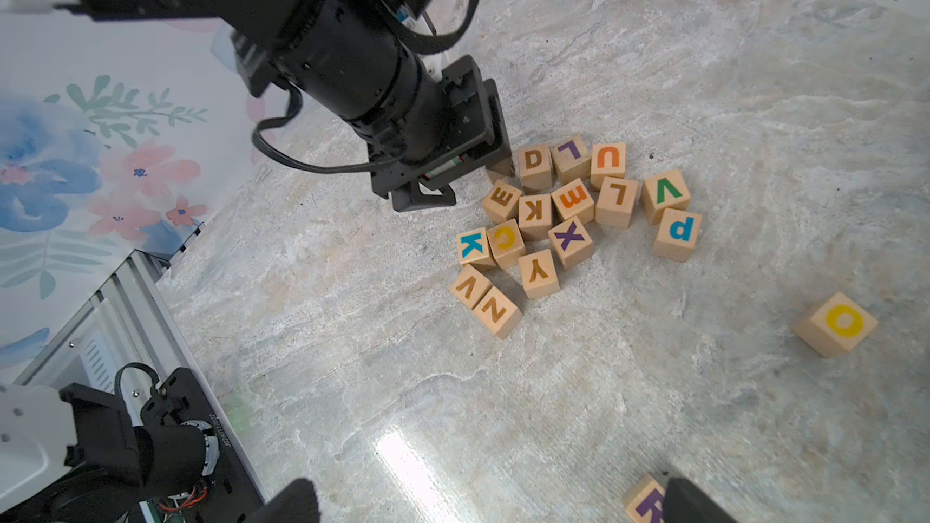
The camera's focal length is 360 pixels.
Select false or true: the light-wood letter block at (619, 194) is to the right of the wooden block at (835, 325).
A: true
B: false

B: false

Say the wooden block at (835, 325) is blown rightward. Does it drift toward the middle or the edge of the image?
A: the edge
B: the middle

A: the edge

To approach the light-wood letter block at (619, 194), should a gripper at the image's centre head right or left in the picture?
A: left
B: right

B: right

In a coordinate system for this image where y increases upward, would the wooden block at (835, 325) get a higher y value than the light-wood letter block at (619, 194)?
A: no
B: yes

A: no

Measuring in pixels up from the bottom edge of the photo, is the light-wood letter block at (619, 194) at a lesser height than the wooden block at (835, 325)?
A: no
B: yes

A: no

